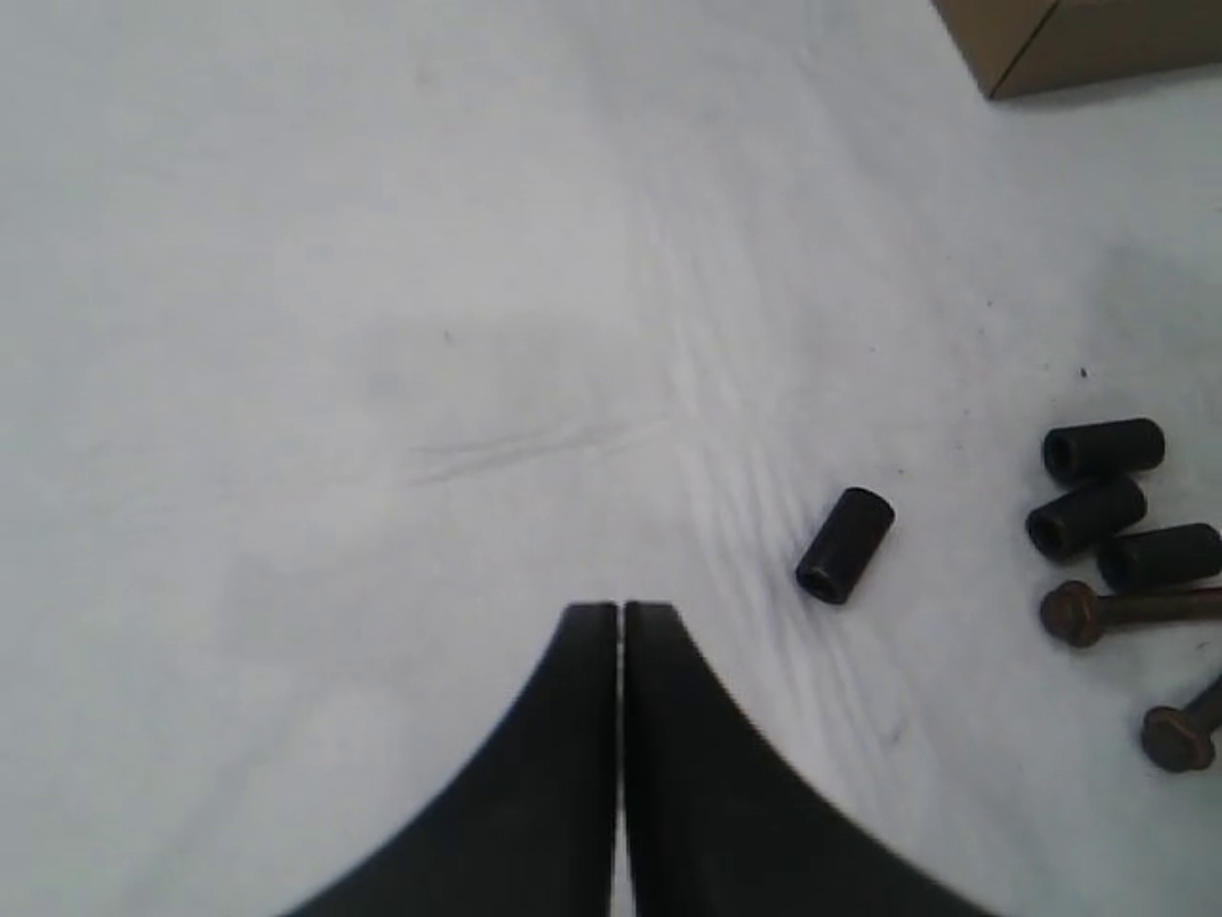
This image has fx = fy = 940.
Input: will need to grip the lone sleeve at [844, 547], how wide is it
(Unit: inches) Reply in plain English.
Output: The real-world width of the lone sleeve at [844, 547] is close to 0.7 in.
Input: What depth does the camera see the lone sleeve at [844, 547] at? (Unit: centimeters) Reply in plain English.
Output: The lone sleeve at [844, 547] is at a depth of 28.5 cm.
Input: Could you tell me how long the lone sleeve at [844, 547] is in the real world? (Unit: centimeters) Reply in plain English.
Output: The real-world length of the lone sleeve at [844, 547] comes to approximately 3.7 cm.
